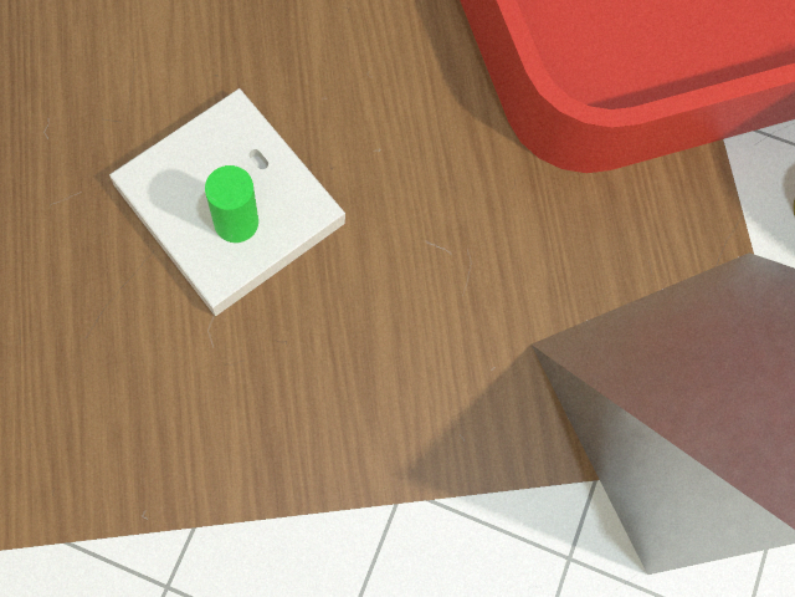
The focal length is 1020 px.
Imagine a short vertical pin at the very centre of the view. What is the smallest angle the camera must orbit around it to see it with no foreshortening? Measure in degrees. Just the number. 71
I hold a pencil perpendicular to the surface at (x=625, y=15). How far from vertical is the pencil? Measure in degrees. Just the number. 0
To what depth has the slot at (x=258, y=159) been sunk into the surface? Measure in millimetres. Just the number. 5
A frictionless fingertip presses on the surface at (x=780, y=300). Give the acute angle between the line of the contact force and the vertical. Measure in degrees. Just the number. 54
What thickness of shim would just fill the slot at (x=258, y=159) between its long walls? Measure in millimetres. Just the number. 4
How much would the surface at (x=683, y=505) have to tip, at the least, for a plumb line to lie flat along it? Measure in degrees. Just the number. 0
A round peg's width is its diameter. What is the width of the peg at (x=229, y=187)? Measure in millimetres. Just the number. 15
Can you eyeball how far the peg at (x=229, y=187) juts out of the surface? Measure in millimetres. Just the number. 27
